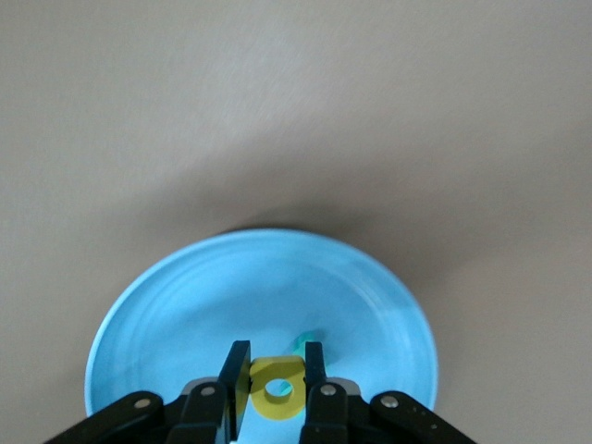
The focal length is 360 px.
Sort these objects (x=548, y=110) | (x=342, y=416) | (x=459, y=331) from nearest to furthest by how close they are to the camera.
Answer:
(x=342, y=416) → (x=548, y=110) → (x=459, y=331)

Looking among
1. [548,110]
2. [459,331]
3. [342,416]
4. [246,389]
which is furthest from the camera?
[459,331]

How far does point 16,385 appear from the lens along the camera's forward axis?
21.5 centimetres

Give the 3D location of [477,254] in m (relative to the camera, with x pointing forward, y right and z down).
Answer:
(0.223, 0.112, 0.018)

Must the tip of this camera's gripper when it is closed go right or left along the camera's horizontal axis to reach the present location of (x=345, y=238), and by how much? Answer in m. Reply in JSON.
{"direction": "right", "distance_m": 0.038}

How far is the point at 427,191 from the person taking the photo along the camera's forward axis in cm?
21.2

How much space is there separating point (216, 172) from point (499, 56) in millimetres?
171

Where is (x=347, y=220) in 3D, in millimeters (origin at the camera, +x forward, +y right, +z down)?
(211, 28, -3)

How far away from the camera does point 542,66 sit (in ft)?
0.662

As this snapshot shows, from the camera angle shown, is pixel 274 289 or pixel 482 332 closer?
pixel 274 289

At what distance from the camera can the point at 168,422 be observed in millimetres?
108

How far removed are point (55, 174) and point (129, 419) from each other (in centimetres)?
14.8

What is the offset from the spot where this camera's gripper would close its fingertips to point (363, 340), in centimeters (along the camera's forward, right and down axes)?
(5.6, 5.0, 0.9)

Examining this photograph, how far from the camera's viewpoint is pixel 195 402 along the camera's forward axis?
11.0 centimetres

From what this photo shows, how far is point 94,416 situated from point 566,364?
0.288m

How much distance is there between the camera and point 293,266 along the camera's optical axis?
0.206m

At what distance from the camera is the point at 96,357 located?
188 millimetres

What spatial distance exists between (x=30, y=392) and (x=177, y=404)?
164mm

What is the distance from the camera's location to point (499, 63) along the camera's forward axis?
19.9 centimetres

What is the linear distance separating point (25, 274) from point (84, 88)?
109 millimetres

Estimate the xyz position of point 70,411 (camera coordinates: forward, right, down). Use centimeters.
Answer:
(22.2, -14.2, 11.6)

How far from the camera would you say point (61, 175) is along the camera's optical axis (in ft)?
0.628

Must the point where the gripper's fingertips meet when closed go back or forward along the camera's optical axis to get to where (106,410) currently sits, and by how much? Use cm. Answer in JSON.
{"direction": "back", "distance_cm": 5.8}

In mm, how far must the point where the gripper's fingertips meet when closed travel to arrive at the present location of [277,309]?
51

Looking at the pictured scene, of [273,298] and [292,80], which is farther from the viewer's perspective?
[273,298]

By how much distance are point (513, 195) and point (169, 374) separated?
0.776 feet
